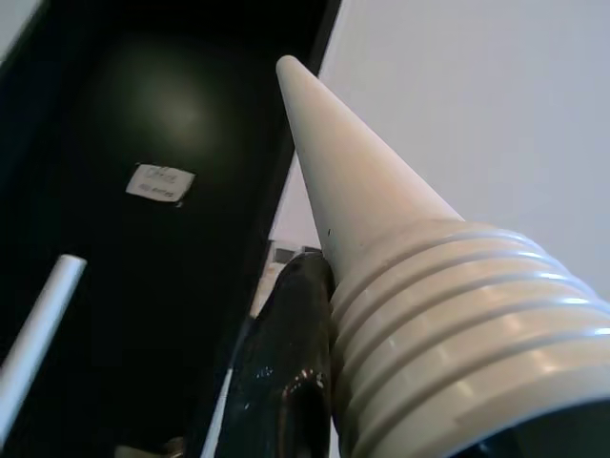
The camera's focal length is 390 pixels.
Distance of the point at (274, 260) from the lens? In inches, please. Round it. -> 25 in
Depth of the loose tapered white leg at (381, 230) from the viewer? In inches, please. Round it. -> 3 in
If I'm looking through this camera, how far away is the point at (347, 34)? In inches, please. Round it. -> 33 in
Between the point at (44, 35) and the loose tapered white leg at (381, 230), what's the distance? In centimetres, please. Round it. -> 123 cm
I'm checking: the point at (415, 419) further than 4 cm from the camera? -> Yes
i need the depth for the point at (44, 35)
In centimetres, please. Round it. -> 99 cm
